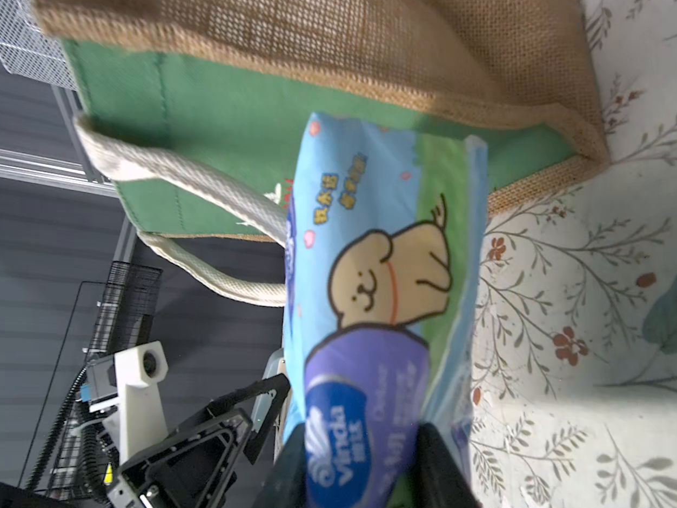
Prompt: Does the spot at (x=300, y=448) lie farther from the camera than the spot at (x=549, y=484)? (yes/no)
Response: No

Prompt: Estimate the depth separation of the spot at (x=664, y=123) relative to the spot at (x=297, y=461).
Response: 67 millimeters

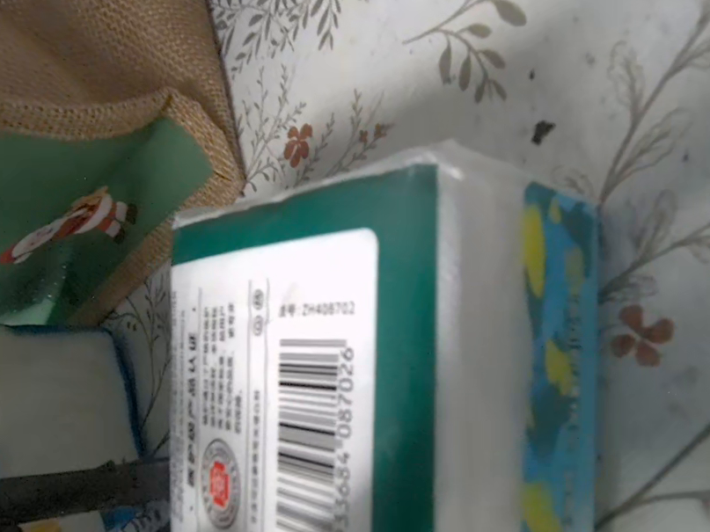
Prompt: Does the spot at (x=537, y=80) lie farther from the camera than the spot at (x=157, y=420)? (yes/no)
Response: No

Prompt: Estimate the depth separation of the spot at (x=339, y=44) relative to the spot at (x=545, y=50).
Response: 53 millimeters

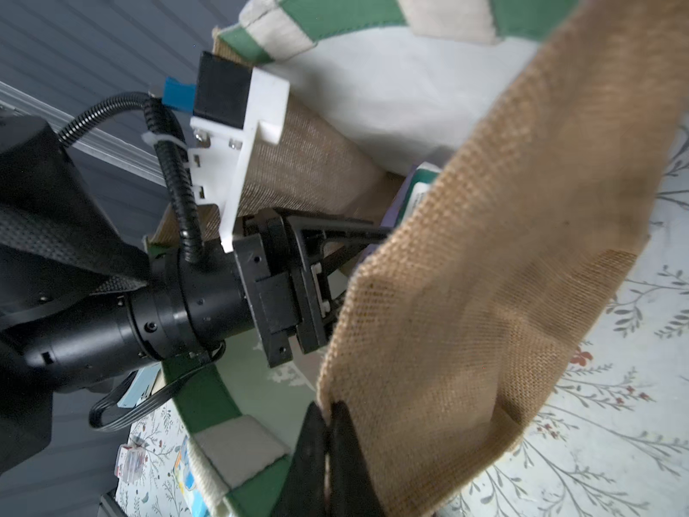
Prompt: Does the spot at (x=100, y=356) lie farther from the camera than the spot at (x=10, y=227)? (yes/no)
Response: Yes

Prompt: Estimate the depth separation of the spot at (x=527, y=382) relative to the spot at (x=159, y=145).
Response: 69 millimeters

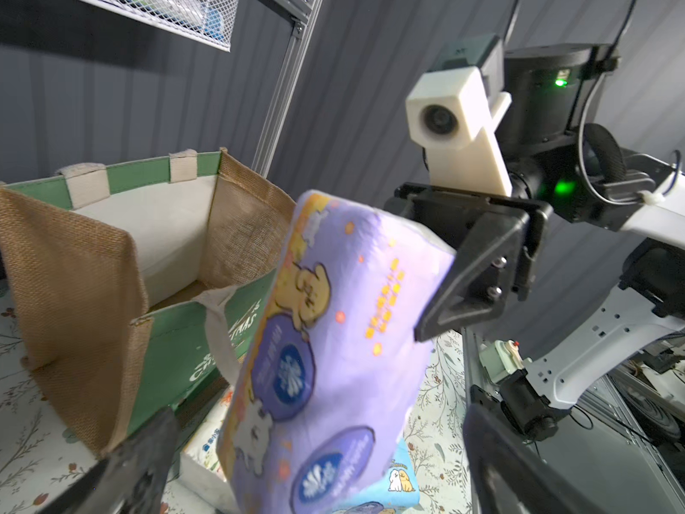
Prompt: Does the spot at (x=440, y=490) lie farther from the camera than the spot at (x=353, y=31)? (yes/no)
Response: No

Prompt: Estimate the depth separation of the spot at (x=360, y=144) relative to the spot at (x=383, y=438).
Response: 620 millimeters

